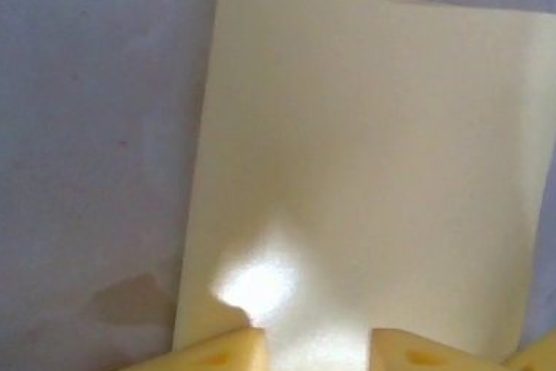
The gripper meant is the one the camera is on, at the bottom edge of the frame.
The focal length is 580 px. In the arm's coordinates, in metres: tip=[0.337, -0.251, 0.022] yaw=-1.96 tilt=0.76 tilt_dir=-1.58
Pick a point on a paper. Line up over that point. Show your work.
Paper: pixel (377, 130)
Going straight down, the gripper lands at: (289, 339)
Offset right in the image ≈ 0.020 m
Offset up in the image ≈ 0.034 m
Image right, in the arm's axes = (cos(yaw), sin(yaw)) = (cos(-1.96), sin(-1.96)) = (-0.379, -0.925)
Image up, in the arm's axes = (-sin(yaw), cos(yaw)) = (0.925, -0.379)
Move = offset right × image right + offset up × image up = 0.020 × (-0.379, -0.925) + 0.034 × (0.925, -0.379) = (0.024, -0.031) m
Target = tip + move = (0.337, -0.251) + (0.024, -0.031) = (0.361, -0.282) m
Length of the move = √(0.024² + (-0.031)²) = 0.039 m
Already lined up (within 0.02 m)? 0.039 ≥ 0.02, so no
